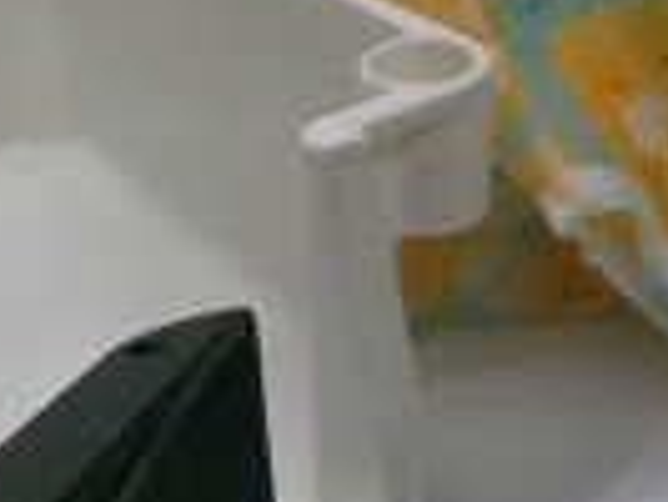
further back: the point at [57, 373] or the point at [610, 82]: the point at [57, 373]
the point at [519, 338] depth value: 8.9 inches
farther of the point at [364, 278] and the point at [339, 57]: the point at [339, 57]
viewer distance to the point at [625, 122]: 7.4 inches
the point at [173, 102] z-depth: 9.8 inches
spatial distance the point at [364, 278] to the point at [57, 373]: 4.1 inches
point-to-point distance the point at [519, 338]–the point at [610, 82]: 2.4 inches
